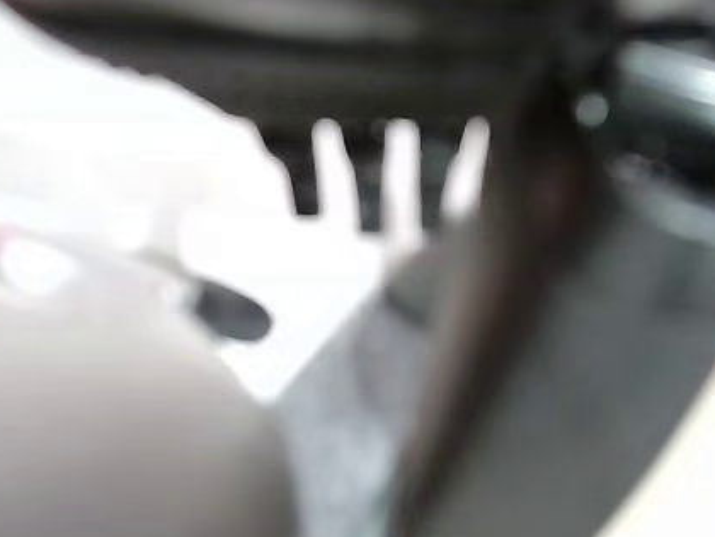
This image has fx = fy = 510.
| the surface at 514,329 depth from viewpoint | 6 cm |
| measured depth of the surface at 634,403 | 6 cm |
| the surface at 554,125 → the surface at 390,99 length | 2 cm |
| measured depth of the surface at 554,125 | 5 cm |
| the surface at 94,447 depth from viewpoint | 7 cm |
